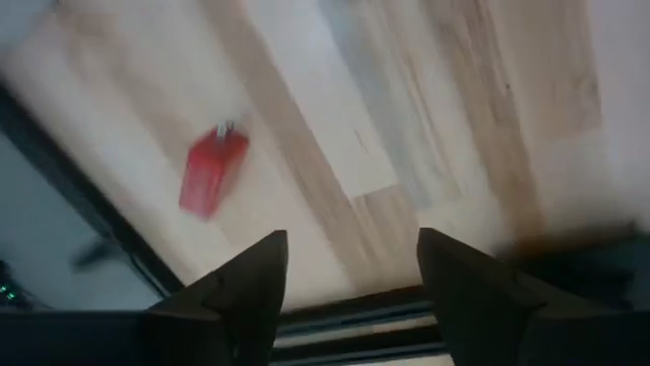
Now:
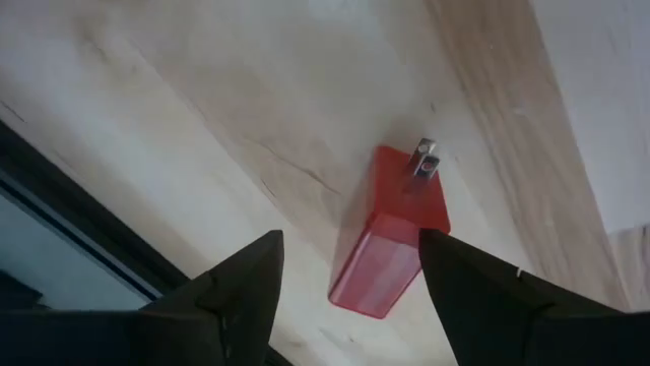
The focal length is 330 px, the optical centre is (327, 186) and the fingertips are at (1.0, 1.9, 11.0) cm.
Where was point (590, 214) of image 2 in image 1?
[337, 184]
